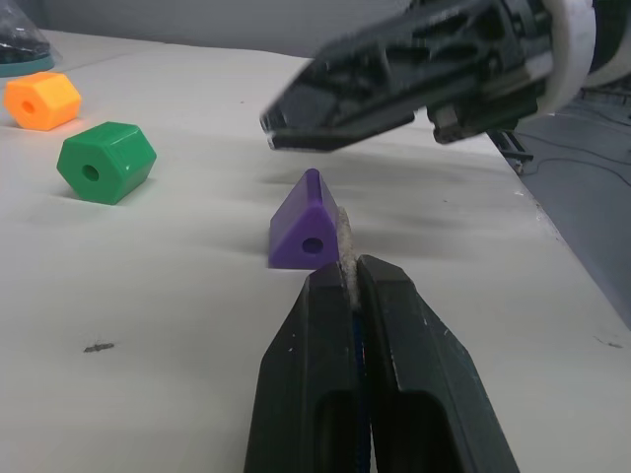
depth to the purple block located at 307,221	5 inches
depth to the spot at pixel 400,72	5 inches
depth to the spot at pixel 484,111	5 inches
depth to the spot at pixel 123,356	4 inches
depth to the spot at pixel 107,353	4 inches
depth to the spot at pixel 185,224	7 inches
